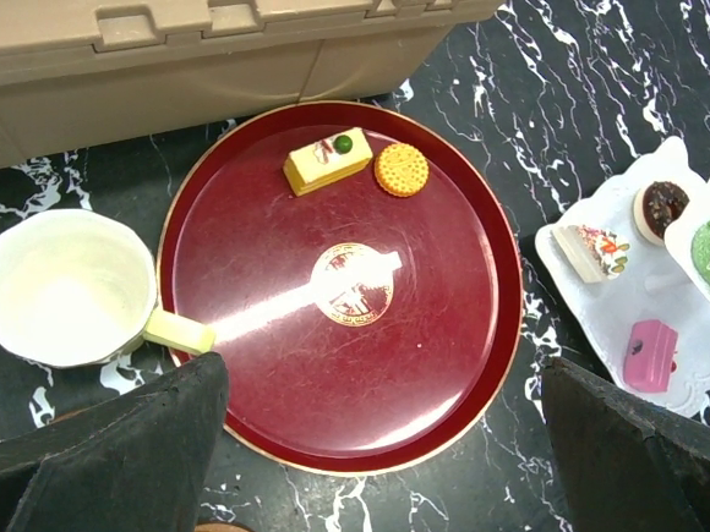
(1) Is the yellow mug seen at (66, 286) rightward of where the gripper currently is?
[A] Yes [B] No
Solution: [B] No
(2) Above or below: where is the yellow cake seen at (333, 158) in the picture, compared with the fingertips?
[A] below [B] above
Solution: [B] above
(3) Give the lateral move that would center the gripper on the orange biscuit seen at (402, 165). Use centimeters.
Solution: 1.2 cm right
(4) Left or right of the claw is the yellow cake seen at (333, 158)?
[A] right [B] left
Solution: [B] left
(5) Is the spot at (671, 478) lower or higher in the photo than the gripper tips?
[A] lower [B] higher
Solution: [A] lower
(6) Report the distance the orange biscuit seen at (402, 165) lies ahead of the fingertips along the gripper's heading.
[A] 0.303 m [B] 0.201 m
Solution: [A] 0.303 m
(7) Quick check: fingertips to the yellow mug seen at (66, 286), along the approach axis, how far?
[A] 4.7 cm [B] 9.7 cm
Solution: [B] 9.7 cm
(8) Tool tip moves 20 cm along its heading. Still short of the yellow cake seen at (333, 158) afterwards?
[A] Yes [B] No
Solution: [A] Yes
